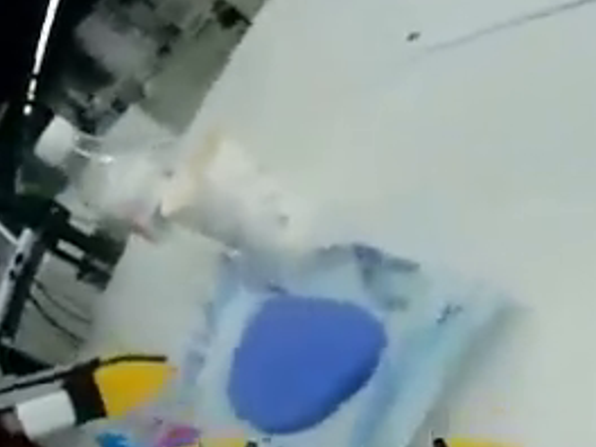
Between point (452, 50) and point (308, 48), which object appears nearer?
point (452, 50)

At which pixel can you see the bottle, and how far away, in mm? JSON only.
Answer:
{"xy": [95, 186], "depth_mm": 310}

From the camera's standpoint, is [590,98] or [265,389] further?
[265,389]

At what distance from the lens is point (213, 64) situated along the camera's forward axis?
473.2 centimetres

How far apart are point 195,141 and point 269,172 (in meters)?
0.330

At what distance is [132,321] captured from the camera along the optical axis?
51.7 centimetres

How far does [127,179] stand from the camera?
314mm

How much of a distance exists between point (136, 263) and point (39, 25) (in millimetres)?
5085

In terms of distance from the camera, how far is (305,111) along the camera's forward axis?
42.4cm

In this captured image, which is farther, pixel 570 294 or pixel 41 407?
pixel 41 407

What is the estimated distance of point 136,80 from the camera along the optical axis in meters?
5.088

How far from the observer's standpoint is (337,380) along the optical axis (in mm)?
196

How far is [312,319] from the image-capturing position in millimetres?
237

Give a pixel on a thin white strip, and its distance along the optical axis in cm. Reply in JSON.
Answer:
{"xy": [579, 3], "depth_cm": 21.3}

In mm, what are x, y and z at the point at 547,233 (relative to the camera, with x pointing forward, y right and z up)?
(172, 99, -4)

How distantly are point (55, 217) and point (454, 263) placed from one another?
0.711 metres

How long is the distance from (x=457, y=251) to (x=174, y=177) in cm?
20.9

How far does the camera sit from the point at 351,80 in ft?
1.262

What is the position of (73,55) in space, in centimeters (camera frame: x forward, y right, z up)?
(471.5, -255.5, 187.8)
